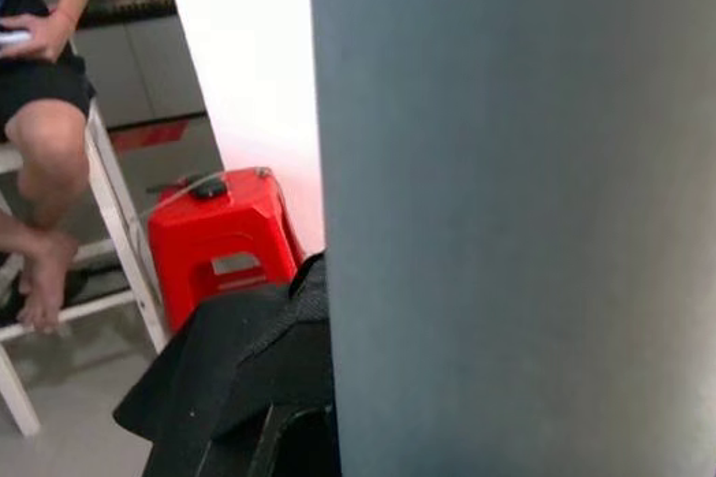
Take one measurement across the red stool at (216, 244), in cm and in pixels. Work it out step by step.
Actual size ≈ 25.8 cm
Edges: (158, 271), (286, 213)
Size in pixels = √((286 − 158)² + (271 − 213)²) = 141 px
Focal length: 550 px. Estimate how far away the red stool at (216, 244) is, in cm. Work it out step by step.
Distance from the camera = focal length × actual size ÷ size in pixels = 550 × 25.8 ÷ 141 = 100.6 cm
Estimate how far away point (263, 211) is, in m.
0.998
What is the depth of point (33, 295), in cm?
115.0
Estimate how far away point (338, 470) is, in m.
0.063
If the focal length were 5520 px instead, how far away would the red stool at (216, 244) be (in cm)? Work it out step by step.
Distance from the camera = focal length × actual size ÷ size in pixels = 5520 × 25.8 ÷ 141 = 1010.0 cm
